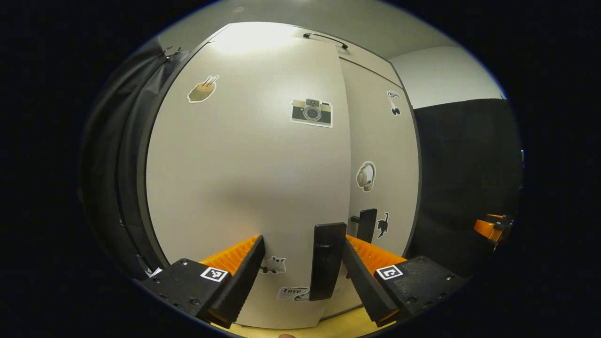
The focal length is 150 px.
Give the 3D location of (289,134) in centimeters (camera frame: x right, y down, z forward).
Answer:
(-1.0, -4.2, 14.7)

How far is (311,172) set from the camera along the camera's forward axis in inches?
5.88

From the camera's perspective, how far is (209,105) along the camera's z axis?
131 millimetres

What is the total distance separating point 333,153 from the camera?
0.517ft

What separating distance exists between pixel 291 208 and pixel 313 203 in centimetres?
2.3

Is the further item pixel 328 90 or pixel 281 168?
pixel 328 90

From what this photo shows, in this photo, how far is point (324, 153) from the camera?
6.09 inches

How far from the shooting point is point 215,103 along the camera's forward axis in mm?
133

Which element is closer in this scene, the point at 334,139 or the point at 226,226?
the point at 226,226

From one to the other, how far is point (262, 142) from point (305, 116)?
2.25 inches

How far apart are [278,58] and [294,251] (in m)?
0.28

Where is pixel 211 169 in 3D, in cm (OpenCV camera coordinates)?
(-8.6, -0.2, 12.7)

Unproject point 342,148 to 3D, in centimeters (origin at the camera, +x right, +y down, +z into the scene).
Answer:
(4.8, -2.9, 16.1)

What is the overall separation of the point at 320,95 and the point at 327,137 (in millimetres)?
64

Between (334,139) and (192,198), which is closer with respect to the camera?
(192,198)

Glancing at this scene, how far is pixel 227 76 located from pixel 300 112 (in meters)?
0.11

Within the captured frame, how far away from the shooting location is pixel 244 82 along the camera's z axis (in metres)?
0.14

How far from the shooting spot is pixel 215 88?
13.3cm

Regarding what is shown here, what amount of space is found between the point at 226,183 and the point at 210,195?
0.02 metres

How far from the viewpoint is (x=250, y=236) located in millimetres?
130

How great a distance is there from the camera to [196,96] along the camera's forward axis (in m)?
0.13
